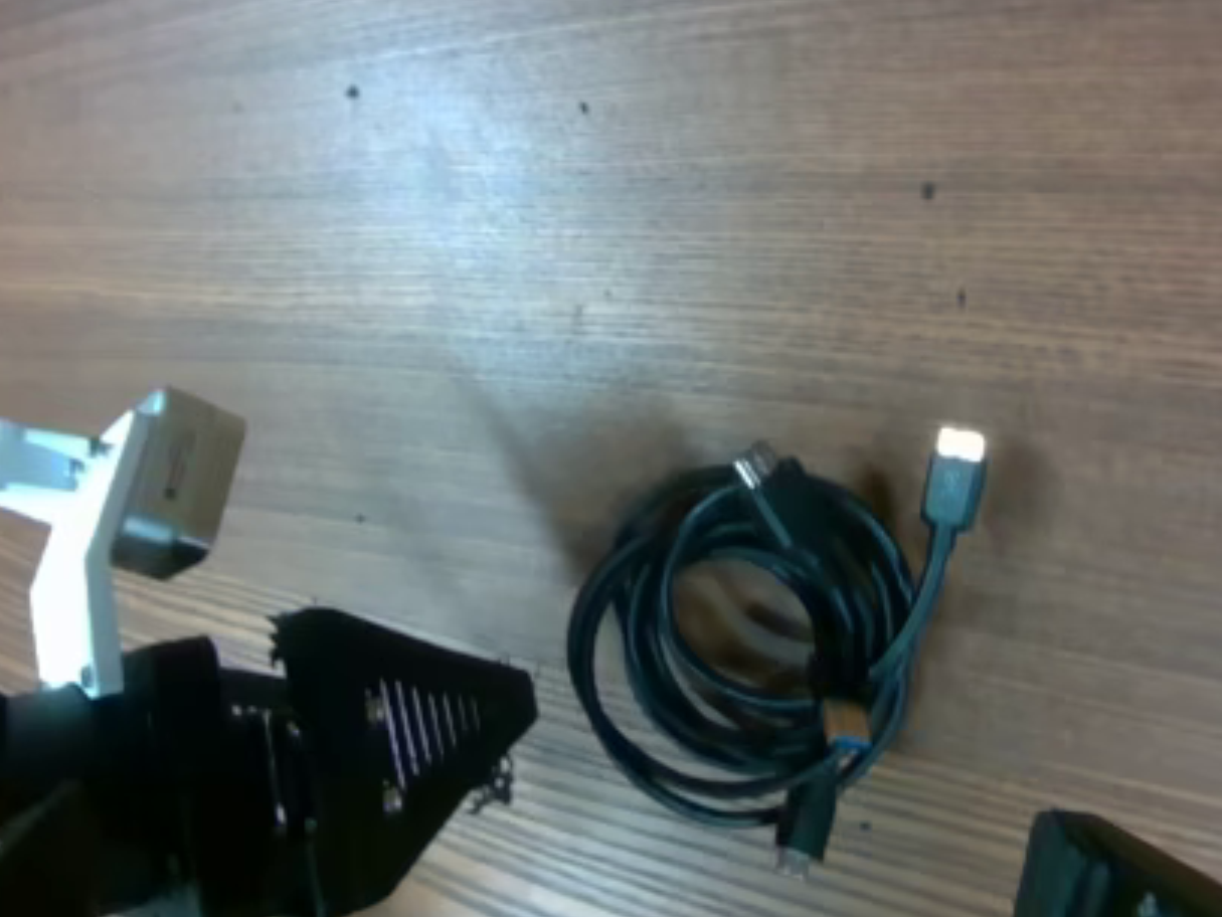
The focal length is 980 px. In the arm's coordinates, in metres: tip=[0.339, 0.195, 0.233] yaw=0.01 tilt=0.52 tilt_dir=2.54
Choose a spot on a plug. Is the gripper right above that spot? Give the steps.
Plug: at (954, 481)
Going straight down, the gripper lands at: (898, 512)
Offset right in the picture ≈ 0.018 m
Offset up in the picture ≈ 0.015 m
Picture right, in the arm's axes = (cos(yaw), sin(yaw)) = (cos(0.01), sin(0.01)) = (1.000, 0.010)
Picture up, in the arm's axes = (-sin(yaw), cos(yaw)) = (-0.010, 1.000)
Move = offset right × picture right + offset up × picture up = 0.018 × (1.000, 0.010) + 0.015 × (-0.010, 1.000) = (0.018, 0.015) m
Goal = tip + move = (0.339, 0.195) + (0.018, 0.015) = (0.357, 0.210) m
Distance to move = √(0.018² + 0.015²) = 0.023 m
Lined up (within 0.02 m)? 0.023 ≥ 0.02, so no
